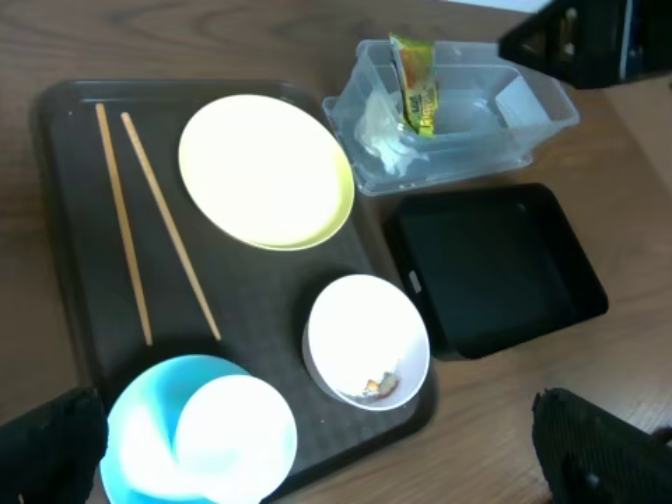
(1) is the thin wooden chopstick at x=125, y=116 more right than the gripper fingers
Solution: No.
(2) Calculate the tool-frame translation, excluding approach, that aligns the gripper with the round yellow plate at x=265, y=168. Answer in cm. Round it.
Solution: Left: 5cm and down: 6cm.
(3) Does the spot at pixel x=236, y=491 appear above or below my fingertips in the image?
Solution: Below.
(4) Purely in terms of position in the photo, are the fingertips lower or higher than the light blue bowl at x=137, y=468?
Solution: Higher.
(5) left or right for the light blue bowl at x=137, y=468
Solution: Left.
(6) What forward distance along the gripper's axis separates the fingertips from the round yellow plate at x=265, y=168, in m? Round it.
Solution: 0.40m.
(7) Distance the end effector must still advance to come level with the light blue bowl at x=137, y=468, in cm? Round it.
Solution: 15cm.
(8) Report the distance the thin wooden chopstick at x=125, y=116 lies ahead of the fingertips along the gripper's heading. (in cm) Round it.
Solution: 38cm.
